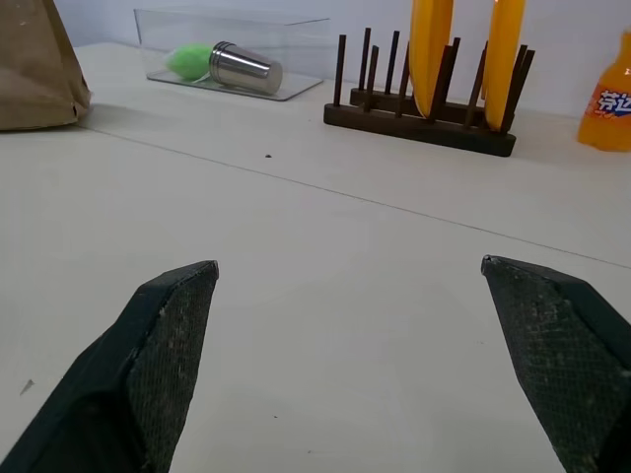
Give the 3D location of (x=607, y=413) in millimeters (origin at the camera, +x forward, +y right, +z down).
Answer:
(61, 47, 28)

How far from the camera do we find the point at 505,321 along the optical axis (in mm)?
94

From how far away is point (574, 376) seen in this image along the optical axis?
68 millimetres

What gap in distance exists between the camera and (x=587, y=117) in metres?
0.435

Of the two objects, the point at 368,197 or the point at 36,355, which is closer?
the point at 36,355

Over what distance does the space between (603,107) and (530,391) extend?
0.455m

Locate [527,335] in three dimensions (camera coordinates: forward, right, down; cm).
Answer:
(8.3, 4.6, 2.1)

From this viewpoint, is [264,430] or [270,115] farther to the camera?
[270,115]

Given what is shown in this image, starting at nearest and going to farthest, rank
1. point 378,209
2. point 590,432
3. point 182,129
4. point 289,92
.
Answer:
point 590,432, point 378,209, point 182,129, point 289,92

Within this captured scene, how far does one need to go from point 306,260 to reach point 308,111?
316mm

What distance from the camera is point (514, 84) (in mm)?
368

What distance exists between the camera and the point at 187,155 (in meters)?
0.350

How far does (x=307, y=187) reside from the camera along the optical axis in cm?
30.8

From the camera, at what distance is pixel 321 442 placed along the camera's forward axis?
0.130 metres

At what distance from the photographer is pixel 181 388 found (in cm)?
7.8

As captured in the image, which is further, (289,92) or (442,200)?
(289,92)

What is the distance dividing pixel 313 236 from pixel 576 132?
423 mm

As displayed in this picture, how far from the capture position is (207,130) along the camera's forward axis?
40.8 centimetres

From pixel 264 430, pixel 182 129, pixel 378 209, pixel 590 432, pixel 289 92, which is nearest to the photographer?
pixel 590 432

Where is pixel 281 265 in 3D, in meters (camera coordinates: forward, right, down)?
(0.221, -0.017, 0.016)

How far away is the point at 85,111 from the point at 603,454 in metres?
0.492

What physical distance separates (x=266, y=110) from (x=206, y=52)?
6.46 inches

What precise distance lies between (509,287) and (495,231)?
0.645 ft
